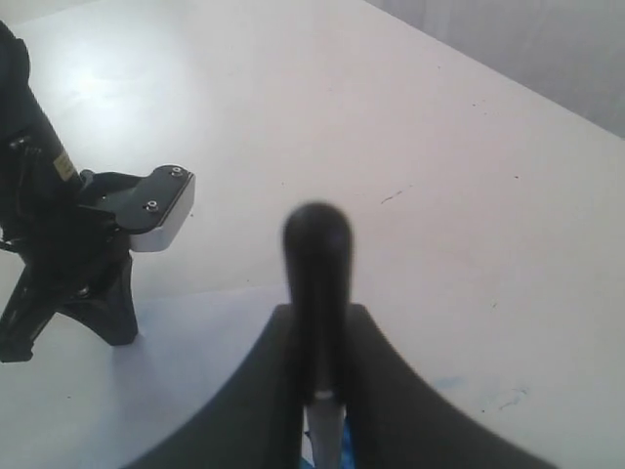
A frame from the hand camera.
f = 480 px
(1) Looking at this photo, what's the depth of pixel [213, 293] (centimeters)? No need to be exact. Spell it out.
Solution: Forty-three centimetres.
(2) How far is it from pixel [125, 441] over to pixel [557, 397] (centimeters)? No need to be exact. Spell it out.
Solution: Thirty-one centimetres.
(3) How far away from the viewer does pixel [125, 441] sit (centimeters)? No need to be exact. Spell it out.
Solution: Thirty-five centimetres.
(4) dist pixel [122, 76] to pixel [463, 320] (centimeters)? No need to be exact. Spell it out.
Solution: Fifty-nine centimetres.
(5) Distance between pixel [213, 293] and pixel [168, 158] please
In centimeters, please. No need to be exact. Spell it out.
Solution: Twenty-one centimetres.
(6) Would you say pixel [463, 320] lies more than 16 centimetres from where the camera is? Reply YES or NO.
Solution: YES.
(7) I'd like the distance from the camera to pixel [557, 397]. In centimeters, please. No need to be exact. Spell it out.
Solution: Thirty-five centimetres.
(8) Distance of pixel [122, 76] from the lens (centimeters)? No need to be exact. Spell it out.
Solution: Seventy-two centimetres.
